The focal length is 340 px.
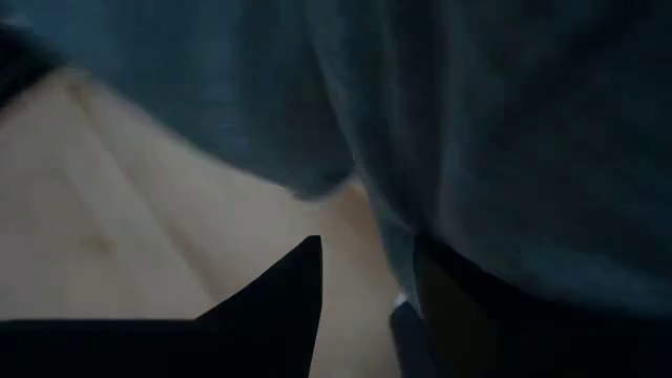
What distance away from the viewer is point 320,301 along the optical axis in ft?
0.325

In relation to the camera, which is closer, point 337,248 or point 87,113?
point 337,248

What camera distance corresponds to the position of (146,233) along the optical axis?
30.3 cm

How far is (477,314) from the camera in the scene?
6.6 centimetres

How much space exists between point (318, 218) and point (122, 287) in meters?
0.177

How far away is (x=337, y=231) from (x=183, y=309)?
0.136 meters

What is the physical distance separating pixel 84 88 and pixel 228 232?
289 millimetres

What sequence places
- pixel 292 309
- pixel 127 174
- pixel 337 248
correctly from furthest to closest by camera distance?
pixel 127 174 → pixel 337 248 → pixel 292 309

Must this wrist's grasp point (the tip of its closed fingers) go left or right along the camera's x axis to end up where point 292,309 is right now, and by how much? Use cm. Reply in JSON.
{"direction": "left", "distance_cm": 1.9}

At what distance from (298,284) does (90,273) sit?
0.313 m

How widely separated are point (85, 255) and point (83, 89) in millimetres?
219

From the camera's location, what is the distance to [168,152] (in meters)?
0.338

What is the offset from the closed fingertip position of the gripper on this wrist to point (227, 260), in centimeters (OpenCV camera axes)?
(-10.1, 3.8, 16.8)

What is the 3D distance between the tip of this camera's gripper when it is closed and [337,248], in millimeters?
160

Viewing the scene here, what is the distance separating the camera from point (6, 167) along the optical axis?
374 millimetres

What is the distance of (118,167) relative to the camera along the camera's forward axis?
0.343 m

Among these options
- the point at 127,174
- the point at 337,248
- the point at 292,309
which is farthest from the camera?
the point at 127,174

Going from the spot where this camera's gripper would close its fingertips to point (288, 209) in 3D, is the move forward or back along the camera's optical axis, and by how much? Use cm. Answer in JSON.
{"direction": "forward", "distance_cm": 17.8}

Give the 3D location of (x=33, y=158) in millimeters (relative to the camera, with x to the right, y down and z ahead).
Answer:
(-337, -37, 373)

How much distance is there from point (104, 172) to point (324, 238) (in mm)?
245

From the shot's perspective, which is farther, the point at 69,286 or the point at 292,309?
the point at 69,286

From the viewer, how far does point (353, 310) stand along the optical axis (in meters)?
0.246

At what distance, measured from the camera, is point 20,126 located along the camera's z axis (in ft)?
1.308

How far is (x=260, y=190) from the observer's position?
300 mm

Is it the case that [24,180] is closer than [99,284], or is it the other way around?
[99,284]

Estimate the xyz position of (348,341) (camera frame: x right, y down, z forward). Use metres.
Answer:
(0.007, 0.105, 0.238)

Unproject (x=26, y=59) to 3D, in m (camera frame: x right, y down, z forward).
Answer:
(-0.380, -0.161, 0.413)
